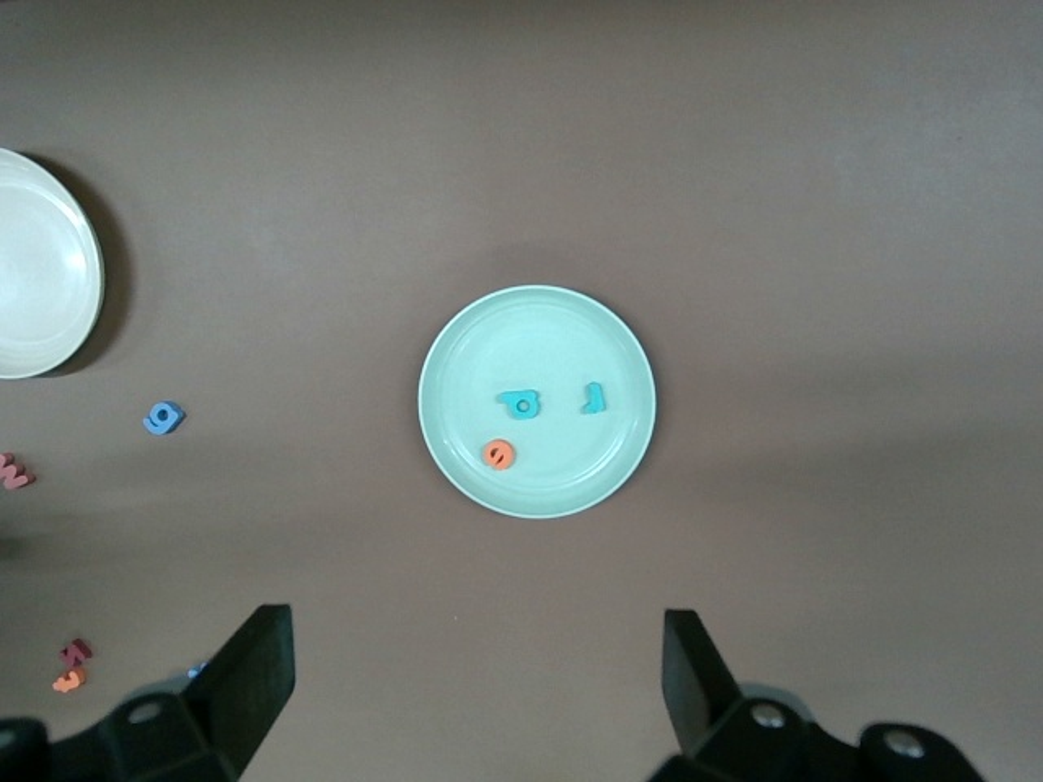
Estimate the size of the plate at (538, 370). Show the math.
Actual size: about 19.8 cm
Opposite edges: (419, 401), (654, 401)
Size in pixels = 654 - 419 = 235 px
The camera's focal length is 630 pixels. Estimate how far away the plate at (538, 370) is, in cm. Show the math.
Distance = focal length * actual size / size in pixels = 630 * 19.8 / 235 = 53.1 cm
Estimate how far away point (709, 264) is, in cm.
52.1
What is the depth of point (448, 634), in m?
0.602
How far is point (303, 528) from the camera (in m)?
0.592
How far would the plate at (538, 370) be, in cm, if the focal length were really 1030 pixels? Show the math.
Distance = focal length * actual size / size in pixels = 1030 * 19.8 / 235 = 86.8 cm
